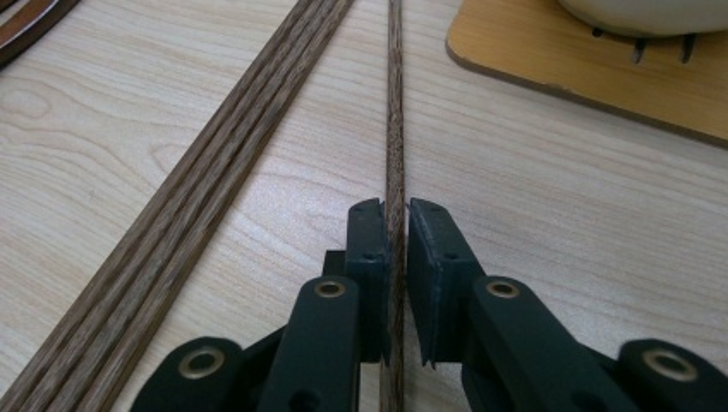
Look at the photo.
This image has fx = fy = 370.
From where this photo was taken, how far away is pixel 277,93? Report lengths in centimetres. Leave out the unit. 14.0
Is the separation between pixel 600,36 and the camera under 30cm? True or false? True
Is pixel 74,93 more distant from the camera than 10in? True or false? False
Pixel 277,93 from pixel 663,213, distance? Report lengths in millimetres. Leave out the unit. 136
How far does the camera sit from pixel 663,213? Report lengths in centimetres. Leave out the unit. 11.5
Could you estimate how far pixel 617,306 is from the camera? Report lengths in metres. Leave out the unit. 0.106
